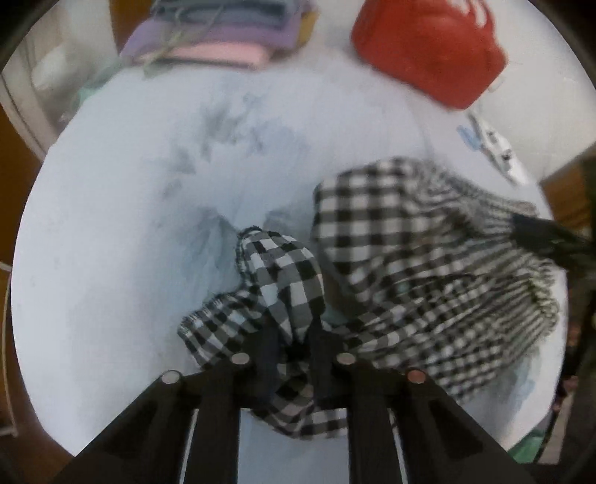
I'm wondering how far the black-and-white checked garment at pixel (428, 260) is from the surface at (472, 294). Answer in centimeters.

Just about 6.9 centimeters.

Can you estimate how far the round pale-blue table at pixel (130, 242) is from the surface at (333, 193), in centimeters?

They're about 16.7 centimeters apart.

